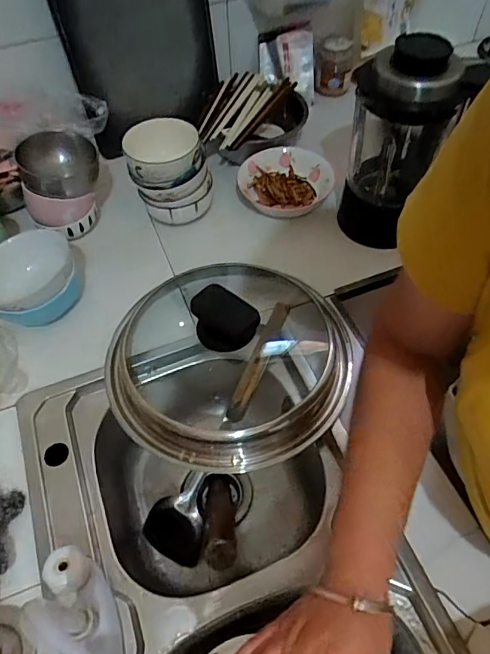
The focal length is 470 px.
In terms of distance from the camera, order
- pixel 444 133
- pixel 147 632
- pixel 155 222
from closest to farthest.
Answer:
pixel 147 632
pixel 444 133
pixel 155 222

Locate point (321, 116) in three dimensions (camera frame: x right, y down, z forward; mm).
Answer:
(174, -482, 1087)

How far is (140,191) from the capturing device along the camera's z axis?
77.2 centimetres

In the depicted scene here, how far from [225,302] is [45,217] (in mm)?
379

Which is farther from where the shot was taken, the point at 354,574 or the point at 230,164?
the point at 230,164

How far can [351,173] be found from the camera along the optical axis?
0.785 meters

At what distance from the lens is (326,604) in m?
0.374

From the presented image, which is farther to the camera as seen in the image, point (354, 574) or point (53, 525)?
point (53, 525)

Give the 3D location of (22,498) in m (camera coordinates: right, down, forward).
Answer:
(-0.272, 0.209, 0.580)

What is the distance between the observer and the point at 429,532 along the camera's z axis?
0.546m

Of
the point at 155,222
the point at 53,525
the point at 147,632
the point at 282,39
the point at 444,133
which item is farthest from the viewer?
the point at 282,39

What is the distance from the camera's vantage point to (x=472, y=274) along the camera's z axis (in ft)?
1.057

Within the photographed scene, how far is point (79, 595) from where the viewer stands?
19.56 inches

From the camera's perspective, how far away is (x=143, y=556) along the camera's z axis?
2.263ft

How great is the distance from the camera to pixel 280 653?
14.32 inches

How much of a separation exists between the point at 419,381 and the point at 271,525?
397 mm

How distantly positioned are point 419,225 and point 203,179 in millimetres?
501

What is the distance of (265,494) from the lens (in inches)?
29.22

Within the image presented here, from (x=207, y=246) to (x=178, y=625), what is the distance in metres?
0.609

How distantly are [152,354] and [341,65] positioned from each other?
2.634 feet

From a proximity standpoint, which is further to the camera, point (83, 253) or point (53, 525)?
point (83, 253)

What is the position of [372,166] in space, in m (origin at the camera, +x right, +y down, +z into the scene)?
(0.216, -0.271, 0.803)

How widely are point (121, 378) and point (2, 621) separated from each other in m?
0.295
